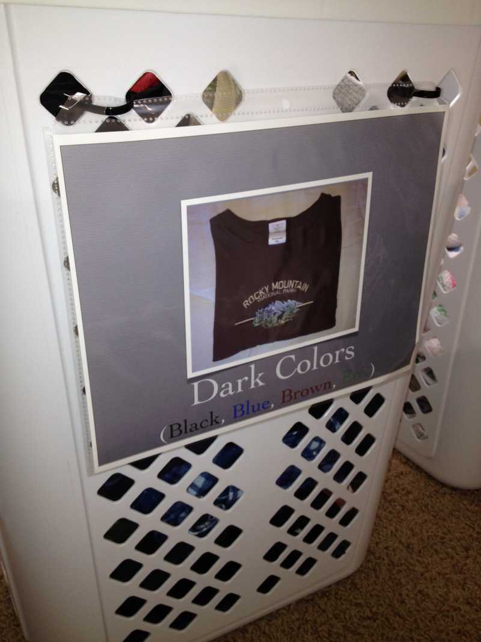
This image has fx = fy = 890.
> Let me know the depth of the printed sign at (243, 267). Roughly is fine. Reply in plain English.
The printed sign at (243, 267) lies at roughly 22 in from the camera.
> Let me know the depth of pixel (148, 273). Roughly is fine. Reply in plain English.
Pixel (148, 273) lies at roughly 21 in from the camera.
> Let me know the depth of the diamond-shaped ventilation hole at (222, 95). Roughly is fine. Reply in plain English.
The diamond-shaped ventilation hole at (222, 95) lies at roughly 21 in from the camera.
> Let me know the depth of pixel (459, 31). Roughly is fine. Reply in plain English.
Pixel (459, 31) lies at roughly 23 in from the camera.
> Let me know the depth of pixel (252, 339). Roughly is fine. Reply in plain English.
Pixel (252, 339) lies at roughly 24 in from the camera.
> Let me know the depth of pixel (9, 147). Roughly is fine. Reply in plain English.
Pixel (9, 147) lies at roughly 19 in from the camera.
